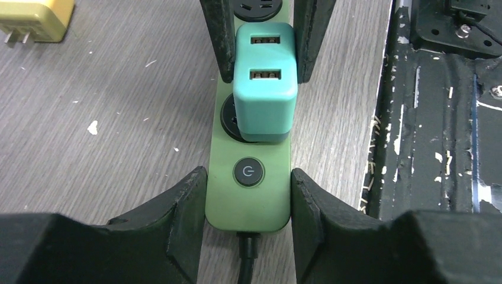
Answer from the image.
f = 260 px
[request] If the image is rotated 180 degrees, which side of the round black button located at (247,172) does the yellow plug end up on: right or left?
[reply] Right
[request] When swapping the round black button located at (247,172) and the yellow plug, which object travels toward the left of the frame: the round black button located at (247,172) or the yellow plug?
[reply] The round black button
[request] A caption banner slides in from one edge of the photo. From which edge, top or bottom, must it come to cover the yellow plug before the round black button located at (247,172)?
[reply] Top
